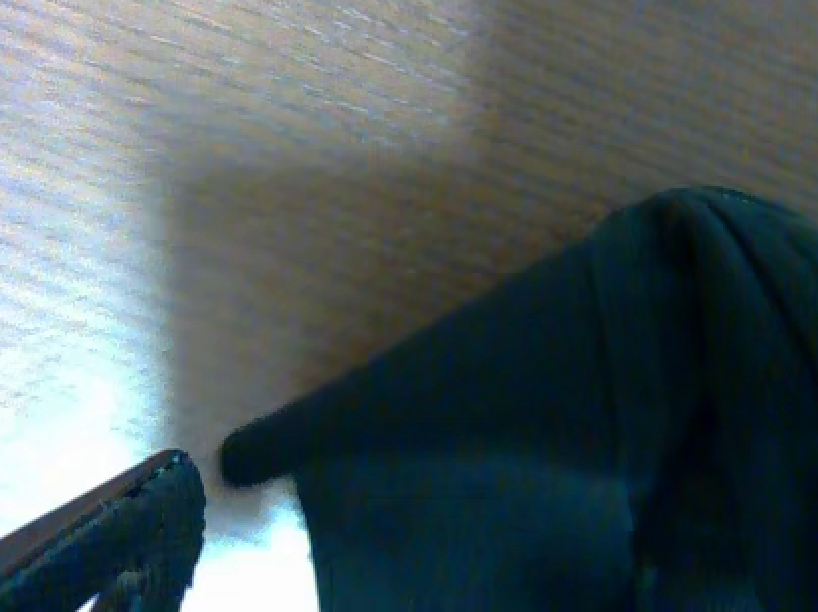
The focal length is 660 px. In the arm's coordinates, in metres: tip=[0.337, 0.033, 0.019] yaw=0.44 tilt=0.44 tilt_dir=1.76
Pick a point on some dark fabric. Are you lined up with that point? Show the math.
Dark fabric: at (574, 457)
Going straight down, the gripper lands at: (485, 445)
Gap right in the picture ≈ 0.016 m
Gap up in the picture ≈ -0.002 m
Picture right, in the arm's axes = (cos(yaw), sin(yaw)) = (cos(0.44), sin(0.44)) = (0.905, 0.426)
Picture up, in the arm's axes = (-sin(yaw), cos(yaw)) = (-0.426, 0.905)
Move = gap right × picture right + gap up × picture up = 0.016 × (0.905, 0.426) + (-0.002) × (-0.426, 0.905) = (0.015, 0.005) m
New position = tip + move = (0.337, 0.033) + (0.015, 0.005) = (0.352, 0.038) m
Distance to move = √(0.015² + 0.005²) = 0.016 m
Lined up (within 0.02 m)? 0.016 < 0.02, so yes
